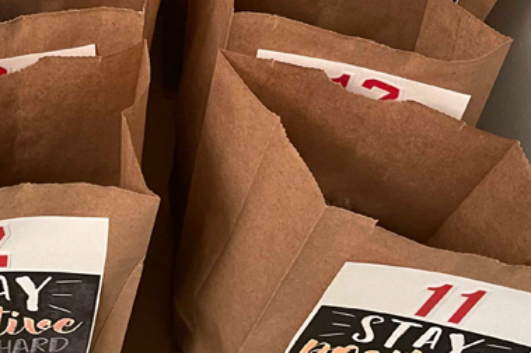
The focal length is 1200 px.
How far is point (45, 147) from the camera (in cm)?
52.4
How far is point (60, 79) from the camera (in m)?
0.494
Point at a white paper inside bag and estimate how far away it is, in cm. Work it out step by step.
Location: (377, 83)
Endpoints: (257, 52), (464, 105)
Apparent size = sqrt((464 - 257)^2 + (105 - 52)^2) = 214 px
Physical size ≈ 9.3 cm
Depth = focal length * physical size / apparent size = 1200 * 9.3 / 214 = 52.1 cm
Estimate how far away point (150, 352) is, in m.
0.625
